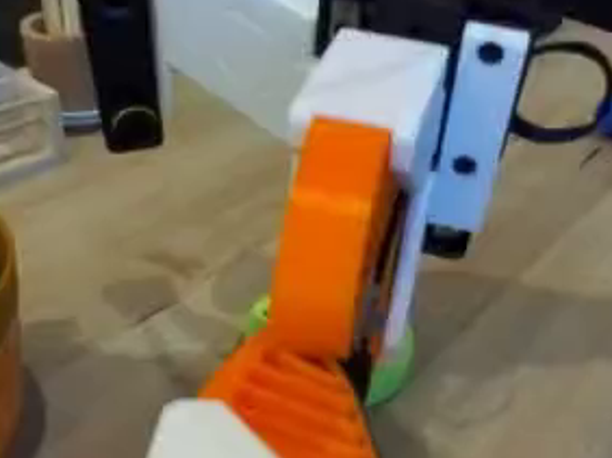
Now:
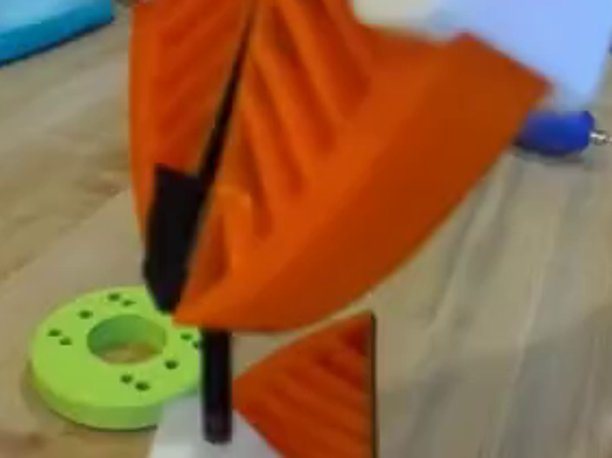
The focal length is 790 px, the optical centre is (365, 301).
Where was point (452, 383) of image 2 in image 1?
out of view
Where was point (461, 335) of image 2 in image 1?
out of view
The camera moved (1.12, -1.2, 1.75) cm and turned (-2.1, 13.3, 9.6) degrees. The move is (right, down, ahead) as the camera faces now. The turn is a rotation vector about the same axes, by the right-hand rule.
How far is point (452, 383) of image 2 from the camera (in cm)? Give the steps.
Match in image 1: out of view, so can't triangulate
Estimated depth ≈ 42.1 cm
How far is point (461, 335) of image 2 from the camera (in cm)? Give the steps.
Match in image 1: out of view, so can't triangulate
Estimated depth ≈ 45.5 cm
